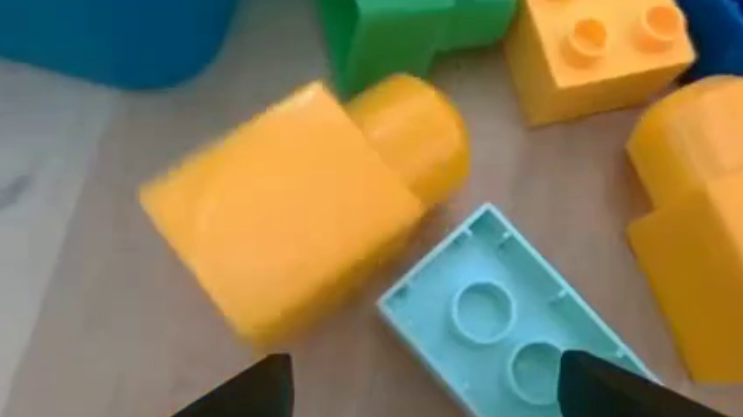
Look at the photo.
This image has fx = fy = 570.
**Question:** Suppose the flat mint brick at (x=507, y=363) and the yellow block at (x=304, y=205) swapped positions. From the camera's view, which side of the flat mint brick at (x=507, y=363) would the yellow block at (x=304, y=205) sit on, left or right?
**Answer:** right

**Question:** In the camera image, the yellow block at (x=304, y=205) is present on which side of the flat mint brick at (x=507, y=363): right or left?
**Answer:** left

